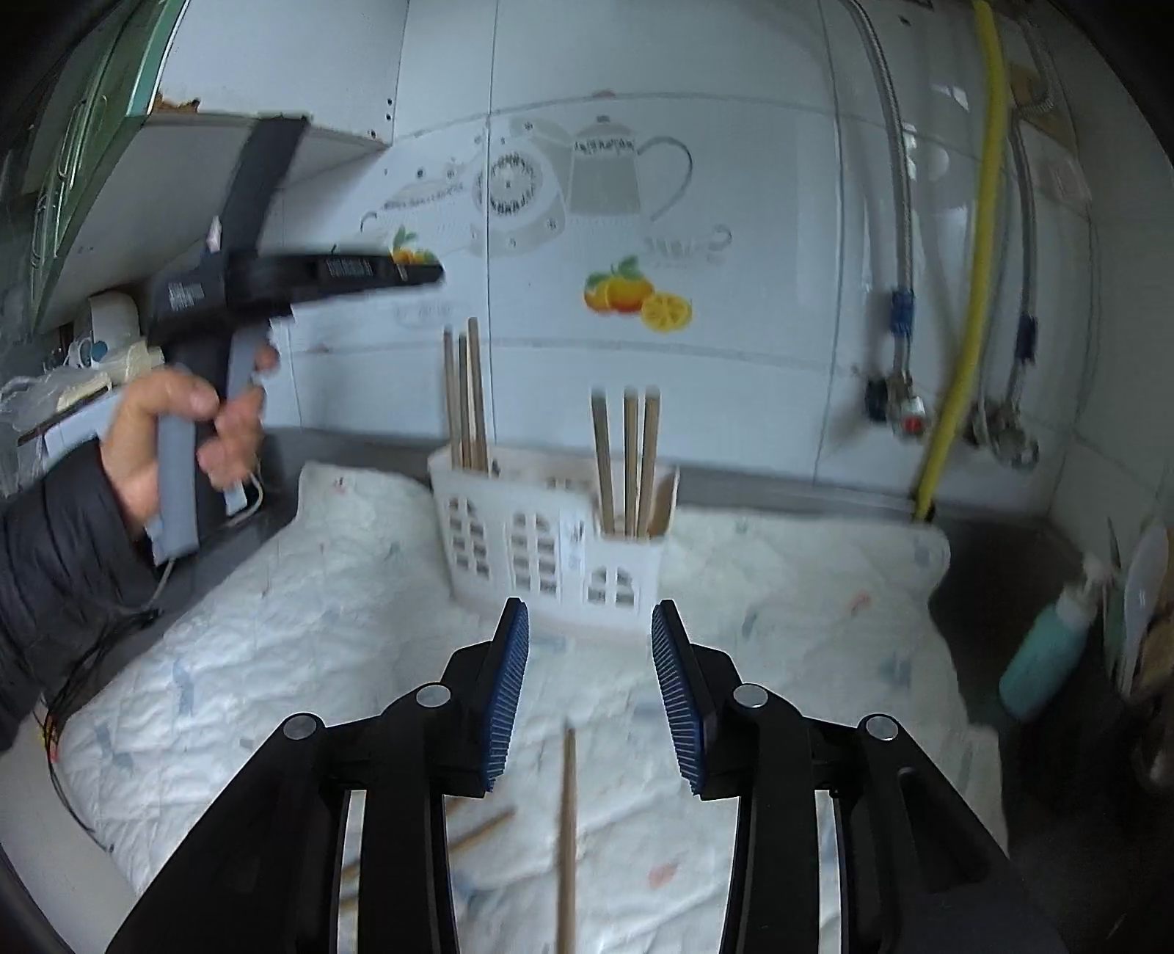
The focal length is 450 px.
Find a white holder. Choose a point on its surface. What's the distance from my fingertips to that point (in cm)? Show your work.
Where the fingertips would meet: pixel (589, 624), depth ≈ 12.9 cm
White holder: pixel (519, 528), depth ≈ 33.7 cm
Ahead = object depth - fingertip depth = 33.7 - 12.9 = 20.8 cm
Right of the fingertips ≈ -5.0 cm
Down from the fingertips ≈ -1.5 cm
Total distance = √(ahead² + right² + down²) = √(20.8² + (-5.0)² + (-1.5)²) = 21.4 cm
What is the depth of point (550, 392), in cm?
44.1
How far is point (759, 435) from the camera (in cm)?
39.9
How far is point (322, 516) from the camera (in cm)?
53.9
